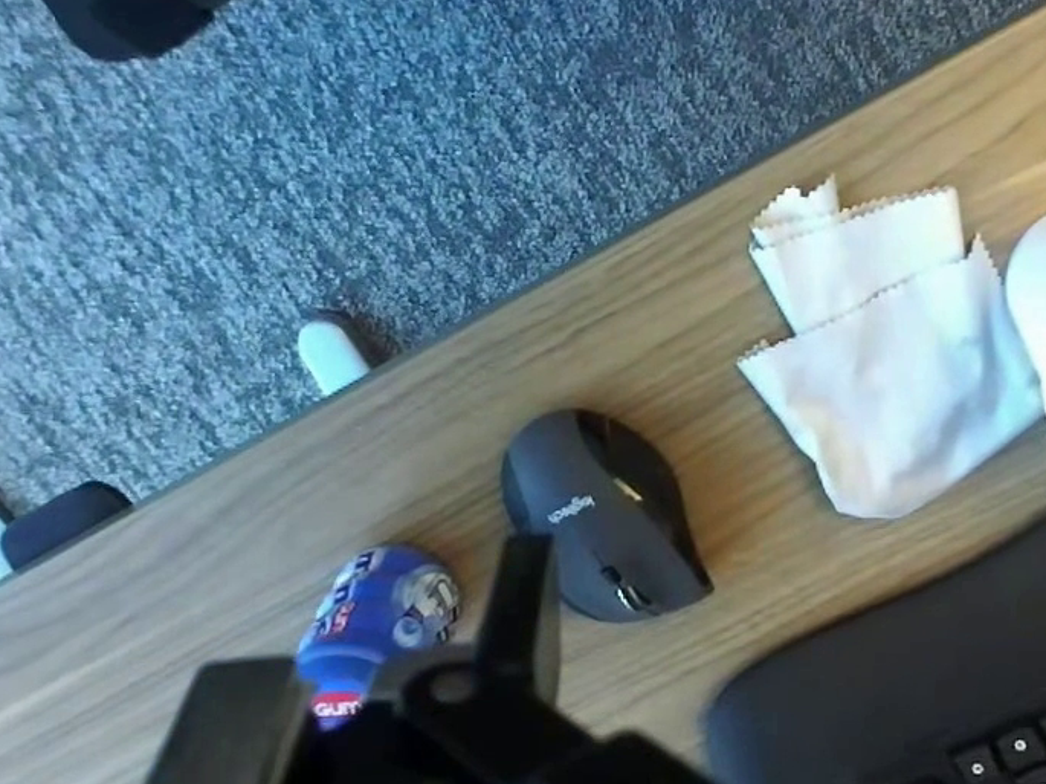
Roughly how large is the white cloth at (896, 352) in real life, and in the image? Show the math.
Actual size ≈ 13.7 cm
Opposite edges: (786, 193), (975, 467)
Size in pixels = √((975 − 786)² + (467 − 193)²) = 333 px
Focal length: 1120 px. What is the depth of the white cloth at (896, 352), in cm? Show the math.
Depth = focal length × actual size / size in pixels = 1120 × 13.7 / 333 = 46.1 cm
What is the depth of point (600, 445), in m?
0.450
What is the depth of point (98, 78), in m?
1.134
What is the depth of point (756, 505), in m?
0.478
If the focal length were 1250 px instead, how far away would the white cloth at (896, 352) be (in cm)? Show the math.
Depth = focal length × actual size / size in pixels = 1250 × 13.7 / 333 = 51.4 cm
